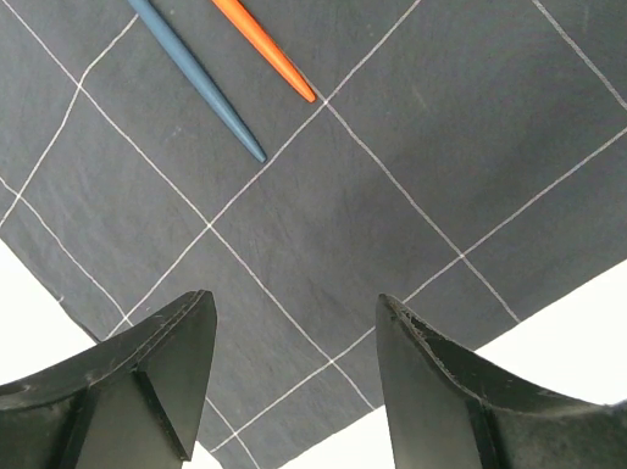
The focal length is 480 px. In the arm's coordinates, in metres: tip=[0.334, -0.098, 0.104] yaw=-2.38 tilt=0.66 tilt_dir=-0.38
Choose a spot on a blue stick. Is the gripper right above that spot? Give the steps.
Blue stick: at (168, 39)
Where the gripper would land: (357, 231)
Gap right in the image ≈ -0.093 m
Gap up in the image ≈ 0.088 m
Image right, in the arm's axes = (cos(yaw), sin(yaw)) = (cos(-2.38), sin(-2.38)) = (-0.724, -0.690)
Image up, in the arm's axes = (-sin(yaw), cos(yaw)) = (0.690, -0.724)
Move = gap right × image right + gap up × image up = -0.093 × (-0.724, -0.690) + 0.088 × (0.690, -0.724) = (0.128, 0.000) m
New position = tip + move = (0.334, -0.098) + (0.128, 0.000) = (0.462, -0.098) m
Distance to move = √(0.128² + 0.000²) = 0.128 m
Lined up (within 0.02 m)? 0.128 ≥ 0.02, so no
